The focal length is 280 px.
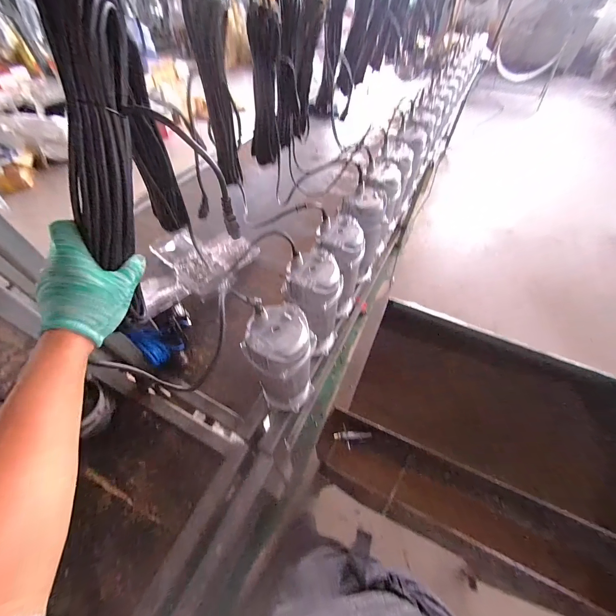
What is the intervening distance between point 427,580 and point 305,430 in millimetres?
735

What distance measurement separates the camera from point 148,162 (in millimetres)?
506

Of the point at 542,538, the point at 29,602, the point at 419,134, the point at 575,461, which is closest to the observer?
the point at 29,602

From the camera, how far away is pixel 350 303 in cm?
90.8

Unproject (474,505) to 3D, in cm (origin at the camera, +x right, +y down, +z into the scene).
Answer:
(36.4, 43.3, 60.3)

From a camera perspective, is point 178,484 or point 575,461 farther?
point 575,461

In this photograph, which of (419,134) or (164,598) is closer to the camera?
(164,598)

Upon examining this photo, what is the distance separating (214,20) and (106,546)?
1008mm

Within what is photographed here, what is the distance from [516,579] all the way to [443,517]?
0.472ft

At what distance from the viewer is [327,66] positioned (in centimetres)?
94.1

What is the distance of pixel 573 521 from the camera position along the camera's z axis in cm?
56.3

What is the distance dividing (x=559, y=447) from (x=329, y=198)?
113.9 cm

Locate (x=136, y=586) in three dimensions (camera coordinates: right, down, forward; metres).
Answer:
(-0.327, 0.530, 0.524)

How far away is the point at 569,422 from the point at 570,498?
0.215 m

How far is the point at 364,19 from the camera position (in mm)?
1025

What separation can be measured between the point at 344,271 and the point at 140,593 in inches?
30.30

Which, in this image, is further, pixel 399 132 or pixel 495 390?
pixel 399 132

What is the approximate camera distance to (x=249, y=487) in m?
0.625

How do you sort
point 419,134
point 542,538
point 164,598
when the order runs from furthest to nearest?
point 419,134
point 542,538
point 164,598

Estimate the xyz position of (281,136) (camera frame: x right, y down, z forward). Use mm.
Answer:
(-83, -536, 860)

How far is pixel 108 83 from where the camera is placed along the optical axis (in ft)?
0.866

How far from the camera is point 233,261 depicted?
3.200ft

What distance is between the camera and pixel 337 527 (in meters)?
1.143
